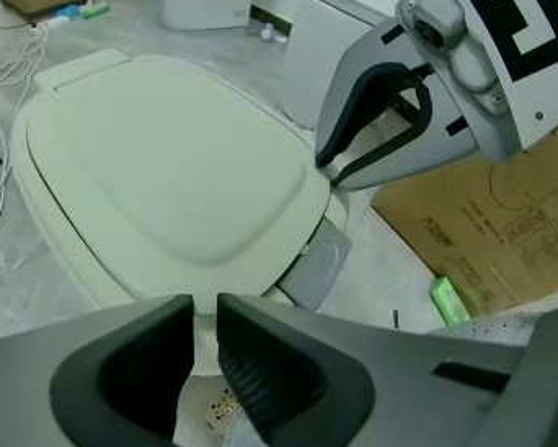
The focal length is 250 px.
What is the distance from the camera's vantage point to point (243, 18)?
1.28m

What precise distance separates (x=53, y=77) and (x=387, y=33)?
289 mm

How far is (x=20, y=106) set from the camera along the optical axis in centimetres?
47.5

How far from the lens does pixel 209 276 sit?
129 millimetres

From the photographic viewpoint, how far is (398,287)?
78.3cm

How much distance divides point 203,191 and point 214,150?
0.03 metres

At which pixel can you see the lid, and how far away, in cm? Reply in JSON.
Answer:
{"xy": [172, 170], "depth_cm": 13.9}

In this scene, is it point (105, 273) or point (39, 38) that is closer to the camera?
point (105, 273)

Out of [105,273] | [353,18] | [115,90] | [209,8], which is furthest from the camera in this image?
[209,8]

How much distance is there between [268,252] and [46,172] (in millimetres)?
149

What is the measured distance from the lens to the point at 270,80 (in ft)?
3.54

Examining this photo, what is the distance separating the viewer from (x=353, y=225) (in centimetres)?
82.5

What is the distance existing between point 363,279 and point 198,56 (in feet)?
3.82

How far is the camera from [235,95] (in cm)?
20.4

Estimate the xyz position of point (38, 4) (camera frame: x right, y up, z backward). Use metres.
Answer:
(-1.278, 1.216, -0.594)

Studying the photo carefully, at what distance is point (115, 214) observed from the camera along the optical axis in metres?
0.12

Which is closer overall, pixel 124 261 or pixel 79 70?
pixel 124 261

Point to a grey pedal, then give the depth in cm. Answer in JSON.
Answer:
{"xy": [318, 265], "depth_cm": 16.7}

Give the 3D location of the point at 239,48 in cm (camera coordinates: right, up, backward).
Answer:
(-17.5, 97.3, -115.5)
